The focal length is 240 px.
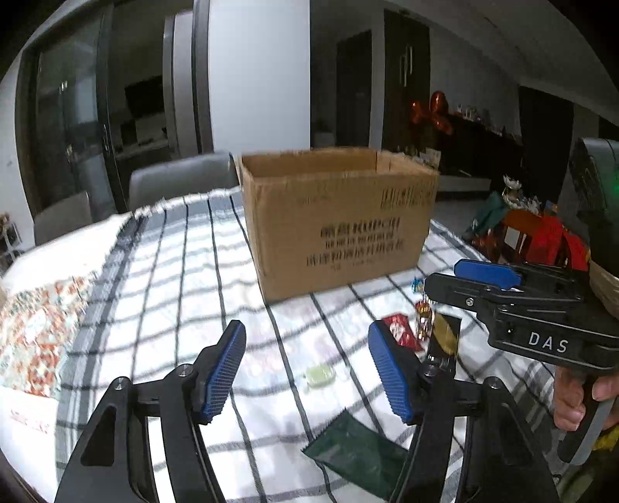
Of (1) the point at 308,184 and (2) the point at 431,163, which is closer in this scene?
(1) the point at 308,184

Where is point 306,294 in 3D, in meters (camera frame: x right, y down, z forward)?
(0.000, 0.039, 0.297)

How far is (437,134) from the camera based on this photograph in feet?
7.015

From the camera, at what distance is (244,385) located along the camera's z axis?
0.645ft

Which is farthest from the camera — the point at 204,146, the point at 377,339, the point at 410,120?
the point at 410,120

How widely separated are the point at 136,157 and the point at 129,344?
3.379m

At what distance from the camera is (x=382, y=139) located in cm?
222.4

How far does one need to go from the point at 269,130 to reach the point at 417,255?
1.248 m

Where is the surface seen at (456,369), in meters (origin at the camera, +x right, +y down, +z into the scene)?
(0.159, 0.113, 0.198)

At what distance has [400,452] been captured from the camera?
5.19 inches

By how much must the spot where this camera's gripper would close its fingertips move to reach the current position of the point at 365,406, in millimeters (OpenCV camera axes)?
(52, 92, 49)

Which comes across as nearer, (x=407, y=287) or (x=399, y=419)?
(x=399, y=419)

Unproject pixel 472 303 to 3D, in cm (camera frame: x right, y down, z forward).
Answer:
(9.3, 2.3, 10.9)

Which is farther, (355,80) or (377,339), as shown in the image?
(355,80)

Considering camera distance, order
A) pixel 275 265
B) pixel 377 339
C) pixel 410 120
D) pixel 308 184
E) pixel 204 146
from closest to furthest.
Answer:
pixel 377 339, pixel 308 184, pixel 275 265, pixel 204 146, pixel 410 120

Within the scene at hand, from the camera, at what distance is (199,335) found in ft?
0.794

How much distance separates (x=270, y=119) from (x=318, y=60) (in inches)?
105.05

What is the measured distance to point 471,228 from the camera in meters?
0.548

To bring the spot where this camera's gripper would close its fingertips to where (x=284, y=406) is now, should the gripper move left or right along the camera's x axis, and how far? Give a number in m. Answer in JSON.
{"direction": "left", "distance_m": 0.020}

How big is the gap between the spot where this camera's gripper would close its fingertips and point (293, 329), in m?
0.130

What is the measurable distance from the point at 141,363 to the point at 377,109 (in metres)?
2.834

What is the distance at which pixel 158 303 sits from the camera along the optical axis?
27.8 centimetres

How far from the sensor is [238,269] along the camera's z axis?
0.339 meters

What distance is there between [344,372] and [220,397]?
16.2 cm

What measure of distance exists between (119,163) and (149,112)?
86.7 cm

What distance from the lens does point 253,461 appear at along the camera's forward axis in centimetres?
13.8

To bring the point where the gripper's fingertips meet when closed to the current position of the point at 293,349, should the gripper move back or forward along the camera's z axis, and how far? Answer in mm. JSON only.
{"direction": "forward", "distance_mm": 102}
